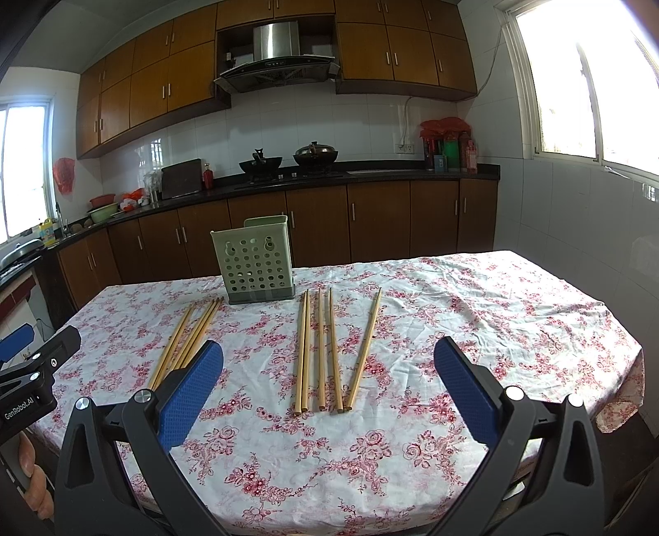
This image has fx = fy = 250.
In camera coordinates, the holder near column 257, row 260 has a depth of 43 centimeters.
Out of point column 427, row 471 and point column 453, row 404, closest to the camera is point column 427, row 471.
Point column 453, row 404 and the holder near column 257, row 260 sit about 37 centimeters from each other.
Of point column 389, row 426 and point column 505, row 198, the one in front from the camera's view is point column 389, row 426.
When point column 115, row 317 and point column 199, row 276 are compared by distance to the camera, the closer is point column 115, row 317.
